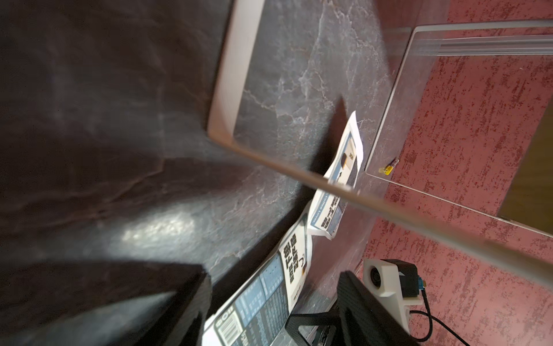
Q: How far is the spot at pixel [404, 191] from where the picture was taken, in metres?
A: 0.67 metres
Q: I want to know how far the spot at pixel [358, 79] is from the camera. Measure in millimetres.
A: 174 millimetres
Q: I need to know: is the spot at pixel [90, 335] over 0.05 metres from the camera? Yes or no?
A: Yes
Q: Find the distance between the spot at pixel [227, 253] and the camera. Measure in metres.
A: 0.11 metres
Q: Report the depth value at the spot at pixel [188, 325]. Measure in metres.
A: 0.07 metres
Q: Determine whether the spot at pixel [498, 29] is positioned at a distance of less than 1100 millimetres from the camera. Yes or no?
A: Yes
